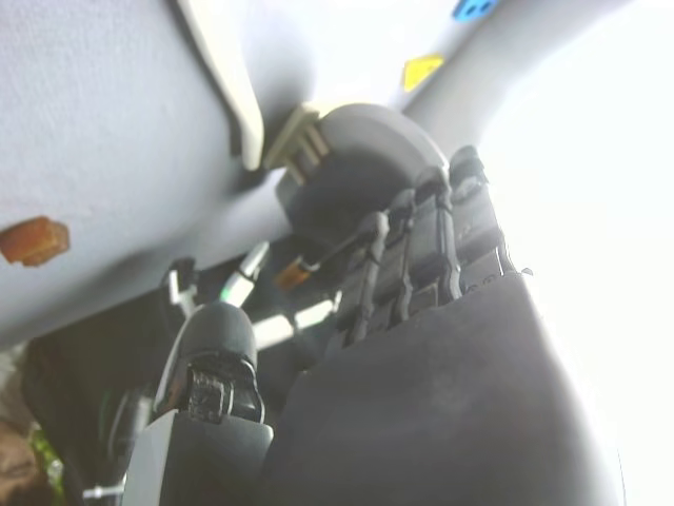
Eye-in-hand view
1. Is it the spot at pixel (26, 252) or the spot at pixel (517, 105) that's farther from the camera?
The spot at pixel (517, 105).
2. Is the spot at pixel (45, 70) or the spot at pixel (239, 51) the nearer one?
The spot at pixel (45, 70).
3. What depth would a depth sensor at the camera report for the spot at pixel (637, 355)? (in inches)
~25.7 inches.
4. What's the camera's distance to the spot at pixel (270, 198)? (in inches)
~22.1 inches.
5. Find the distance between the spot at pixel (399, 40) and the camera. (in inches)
~12.6 inches.
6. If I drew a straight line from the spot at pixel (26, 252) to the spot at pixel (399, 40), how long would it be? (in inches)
~14.7 inches.
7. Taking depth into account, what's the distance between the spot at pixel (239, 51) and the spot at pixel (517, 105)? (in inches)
~13.7 inches.
